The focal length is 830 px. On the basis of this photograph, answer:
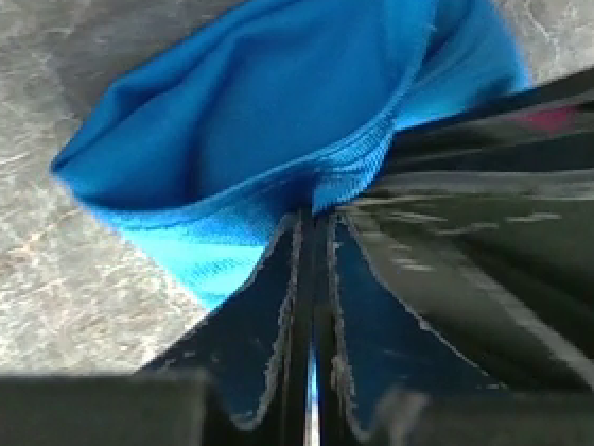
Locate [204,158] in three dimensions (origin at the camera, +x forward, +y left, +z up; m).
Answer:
(0.142, 0.016, 0.011)

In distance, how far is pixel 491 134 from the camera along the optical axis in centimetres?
13.9

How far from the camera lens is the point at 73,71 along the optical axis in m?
0.144

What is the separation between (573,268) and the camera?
124 millimetres

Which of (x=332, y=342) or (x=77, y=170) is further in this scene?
(x=77, y=170)

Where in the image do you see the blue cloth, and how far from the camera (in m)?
(272, 100), 0.139 m

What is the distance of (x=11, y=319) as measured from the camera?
0.613 feet

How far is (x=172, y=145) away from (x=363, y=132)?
3.3 cm

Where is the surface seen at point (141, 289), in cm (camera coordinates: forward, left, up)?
(19.7, 3.6, -1.5)

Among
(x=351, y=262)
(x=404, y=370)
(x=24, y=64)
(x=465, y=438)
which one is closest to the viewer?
(x=465, y=438)

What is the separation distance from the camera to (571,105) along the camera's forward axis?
5.31 inches

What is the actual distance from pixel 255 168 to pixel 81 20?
0.126 feet

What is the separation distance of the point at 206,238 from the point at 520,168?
0.180ft

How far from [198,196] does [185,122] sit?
0.50 inches

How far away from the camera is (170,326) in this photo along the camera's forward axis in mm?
212

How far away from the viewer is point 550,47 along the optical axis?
0.622 feet

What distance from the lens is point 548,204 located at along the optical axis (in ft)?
0.387

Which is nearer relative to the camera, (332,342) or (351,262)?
(332,342)
